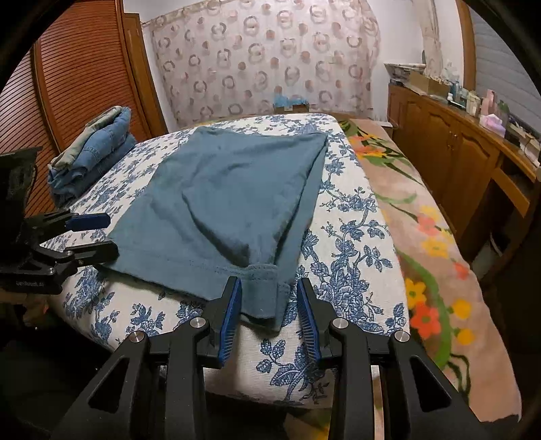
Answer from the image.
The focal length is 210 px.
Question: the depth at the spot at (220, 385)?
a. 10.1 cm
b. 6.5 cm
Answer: a

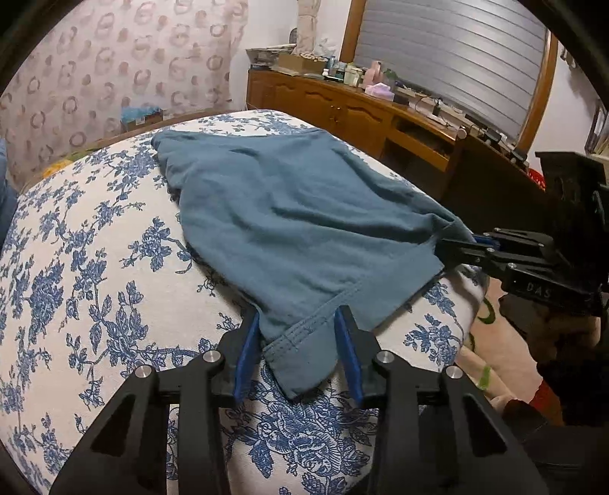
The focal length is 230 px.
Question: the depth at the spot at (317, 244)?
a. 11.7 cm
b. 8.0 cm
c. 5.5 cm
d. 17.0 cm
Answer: d

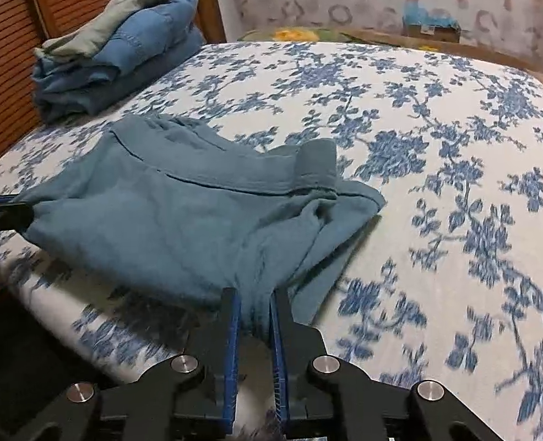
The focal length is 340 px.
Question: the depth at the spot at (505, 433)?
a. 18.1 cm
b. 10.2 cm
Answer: b

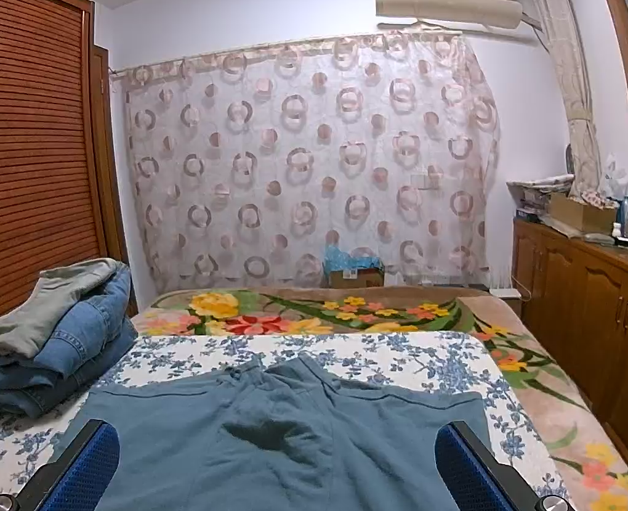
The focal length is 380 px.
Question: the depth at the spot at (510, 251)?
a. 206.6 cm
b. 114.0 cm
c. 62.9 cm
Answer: a

